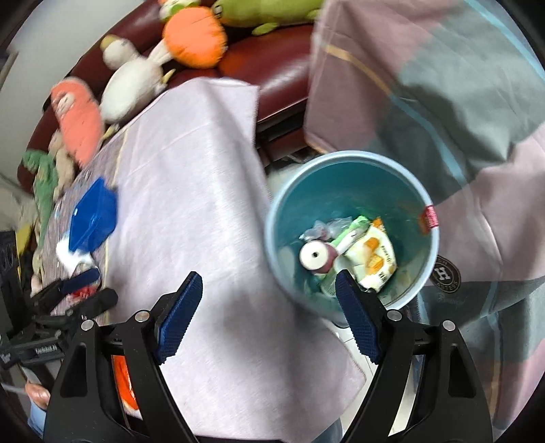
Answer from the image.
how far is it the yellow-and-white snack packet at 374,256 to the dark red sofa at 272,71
51.6 centimeters
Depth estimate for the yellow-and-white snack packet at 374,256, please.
31.4 centimeters
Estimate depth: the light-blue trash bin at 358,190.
35.2 centimeters
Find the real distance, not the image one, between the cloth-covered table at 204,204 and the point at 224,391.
22.1 centimeters
